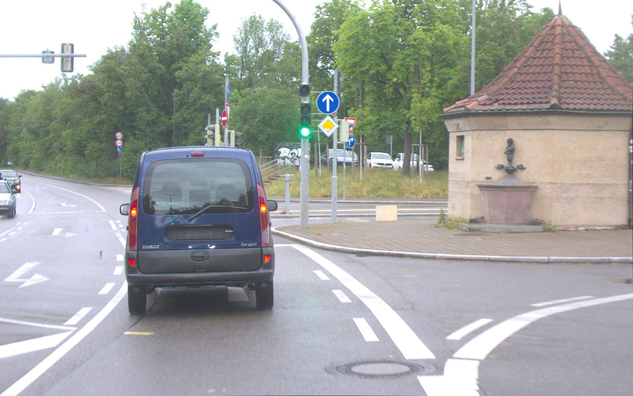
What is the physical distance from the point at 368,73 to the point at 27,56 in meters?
22.1

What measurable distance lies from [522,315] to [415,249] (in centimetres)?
858

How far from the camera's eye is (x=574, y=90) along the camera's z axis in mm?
24780

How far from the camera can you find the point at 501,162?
25050 millimetres

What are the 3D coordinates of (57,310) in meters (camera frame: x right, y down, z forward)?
(-2.98, 1.34, 13.10)

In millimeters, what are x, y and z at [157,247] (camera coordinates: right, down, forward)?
(-1586, 535, 11406)

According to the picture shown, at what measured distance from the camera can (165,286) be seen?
37.2 feet

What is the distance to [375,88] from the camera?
61401mm

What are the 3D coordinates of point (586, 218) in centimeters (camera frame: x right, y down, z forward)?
(583, 52, 2426)

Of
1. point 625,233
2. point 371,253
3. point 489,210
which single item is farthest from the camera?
point 489,210

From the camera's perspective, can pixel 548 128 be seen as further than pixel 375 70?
No

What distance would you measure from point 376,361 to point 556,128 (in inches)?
627

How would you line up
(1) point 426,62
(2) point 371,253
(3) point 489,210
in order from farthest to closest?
(1) point 426,62, (3) point 489,210, (2) point 371,253

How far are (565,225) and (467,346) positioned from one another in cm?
1476

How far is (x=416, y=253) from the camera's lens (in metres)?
20.2

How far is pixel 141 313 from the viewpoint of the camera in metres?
11.5

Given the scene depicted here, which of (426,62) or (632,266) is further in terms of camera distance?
(426,62)

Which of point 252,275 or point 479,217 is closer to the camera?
point 252,275

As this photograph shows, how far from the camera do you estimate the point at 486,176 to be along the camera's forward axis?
82.9 ft

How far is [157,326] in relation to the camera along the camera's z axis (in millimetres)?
11673

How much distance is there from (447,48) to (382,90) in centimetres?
442

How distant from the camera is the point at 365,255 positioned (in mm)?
20851

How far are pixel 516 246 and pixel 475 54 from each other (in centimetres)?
3969
